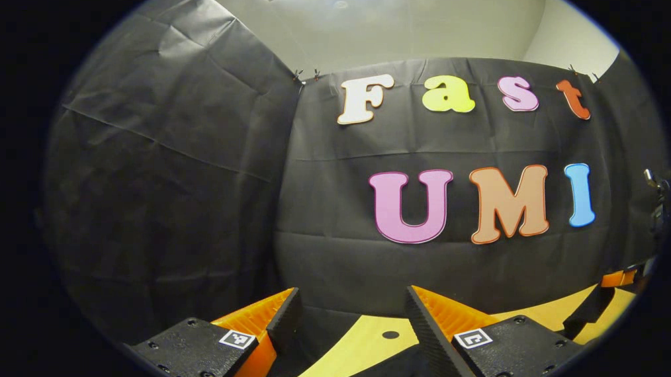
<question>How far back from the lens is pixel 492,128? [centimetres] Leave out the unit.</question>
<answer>60.6</answer>
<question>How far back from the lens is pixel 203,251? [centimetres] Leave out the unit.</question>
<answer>48.8</answer>
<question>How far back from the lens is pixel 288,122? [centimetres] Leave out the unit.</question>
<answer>99.9</answer>
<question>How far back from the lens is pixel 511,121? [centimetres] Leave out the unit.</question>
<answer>56.5</answer>
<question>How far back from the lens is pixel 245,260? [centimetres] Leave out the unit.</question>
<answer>65.2</answer>
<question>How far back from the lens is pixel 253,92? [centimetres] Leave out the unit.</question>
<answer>72.9</answer>
